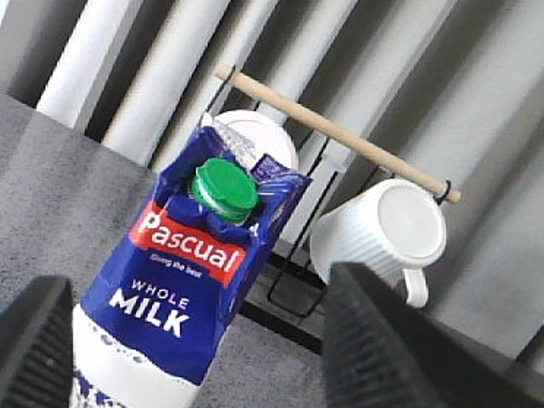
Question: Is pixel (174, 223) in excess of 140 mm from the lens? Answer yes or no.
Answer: yes

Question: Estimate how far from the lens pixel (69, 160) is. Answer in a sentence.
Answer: The estimated depth of pixel (69, 160) from the camera is 719 mm.

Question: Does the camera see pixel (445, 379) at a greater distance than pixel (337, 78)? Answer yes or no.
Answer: no

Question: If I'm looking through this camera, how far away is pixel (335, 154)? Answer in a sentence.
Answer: The photo places pixel (335, 154) at a depth of 780 mm.

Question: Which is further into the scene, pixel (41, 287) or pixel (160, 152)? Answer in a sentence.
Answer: When pixel (41, 287) and pixel (160, 152) are compared by camera distance, the farther is pixel (160, 152).

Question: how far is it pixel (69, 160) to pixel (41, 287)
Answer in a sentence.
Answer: The distance of pixel (69, 160) from pixel (41, 287) is about 638 mm.

